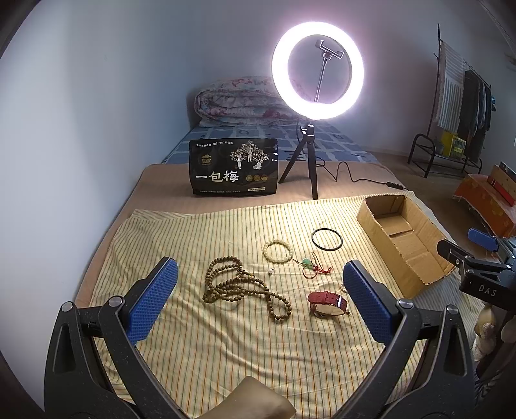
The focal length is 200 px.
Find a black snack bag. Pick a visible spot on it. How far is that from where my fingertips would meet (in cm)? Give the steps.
Where the fingertips would meet: pixel (257, 255), depth ≈ 13.1 cm
Black snack bag: pixel (234, 168), depth ≈ 50.9 cm
Ahead = object depth − fingertip depth = 50.9 − 13.1 = 37.8 cm
Right of the fingertips ≈ -6.1 cm
Down from the fingertips ≈ -12.6 cm
Distance = √(ahead² + right² + down²) = √(37.8² + (-6.1)² + (-12.6)²) = 40.3 cm
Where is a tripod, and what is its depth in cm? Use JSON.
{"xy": [310, 141], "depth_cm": 49.7}
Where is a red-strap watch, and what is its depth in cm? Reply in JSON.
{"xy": [327, 304], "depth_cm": 24.0}
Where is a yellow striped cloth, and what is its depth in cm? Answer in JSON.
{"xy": [226, 348], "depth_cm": 22.7}
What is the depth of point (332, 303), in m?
0.24
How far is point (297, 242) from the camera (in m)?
0.40
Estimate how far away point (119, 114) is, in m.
0.44
